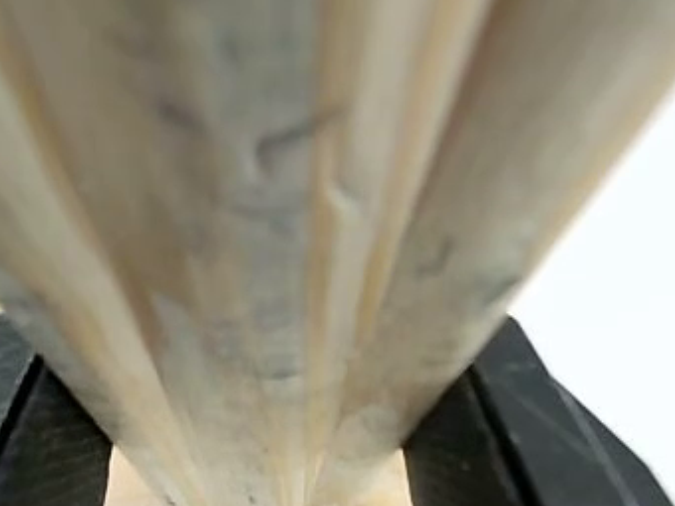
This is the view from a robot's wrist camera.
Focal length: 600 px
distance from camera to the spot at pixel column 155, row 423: 69 millimeters
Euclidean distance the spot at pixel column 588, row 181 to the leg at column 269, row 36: 30 millimeters
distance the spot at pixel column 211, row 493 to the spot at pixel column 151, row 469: 10 millimeters
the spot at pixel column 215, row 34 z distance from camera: 41 millimeters
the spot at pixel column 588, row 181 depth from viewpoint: 54 millimeters
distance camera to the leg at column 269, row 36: 42 millimeters
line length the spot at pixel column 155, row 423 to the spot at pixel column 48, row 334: 18 millimeters
